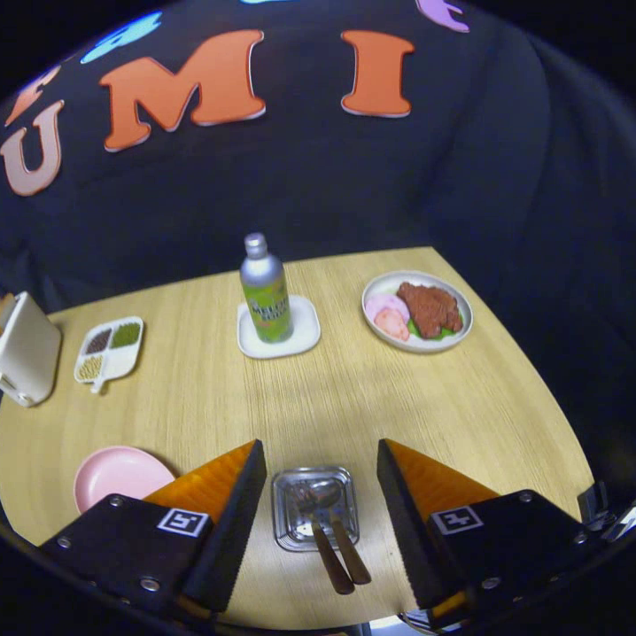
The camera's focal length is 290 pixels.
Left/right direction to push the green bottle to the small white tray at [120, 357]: left.
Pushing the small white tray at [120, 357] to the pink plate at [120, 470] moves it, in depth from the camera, closer
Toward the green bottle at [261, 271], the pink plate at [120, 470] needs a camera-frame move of 0.204 m right, 0.311 m up and 0.077 m forward.
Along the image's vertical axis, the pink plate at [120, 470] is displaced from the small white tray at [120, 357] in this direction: down.
